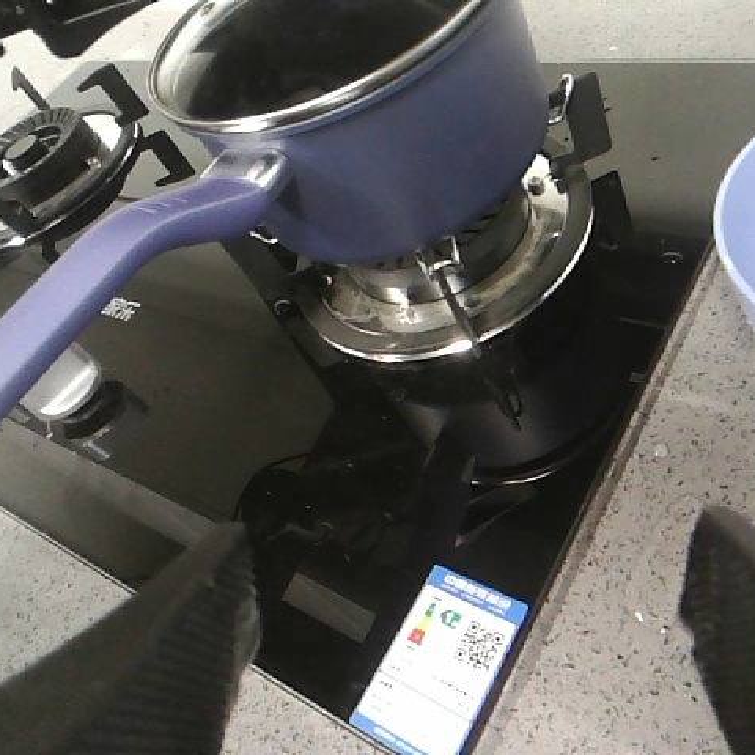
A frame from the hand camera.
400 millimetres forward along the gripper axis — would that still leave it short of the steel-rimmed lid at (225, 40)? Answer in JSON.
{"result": false}
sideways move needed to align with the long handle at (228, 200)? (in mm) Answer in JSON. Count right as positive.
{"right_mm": -91}
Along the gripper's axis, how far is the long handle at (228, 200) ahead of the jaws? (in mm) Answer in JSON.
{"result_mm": 197}
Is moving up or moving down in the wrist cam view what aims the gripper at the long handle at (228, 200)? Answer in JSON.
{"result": "up"}
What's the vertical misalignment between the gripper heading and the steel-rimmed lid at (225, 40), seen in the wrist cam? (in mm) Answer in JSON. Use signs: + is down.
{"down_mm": -84}
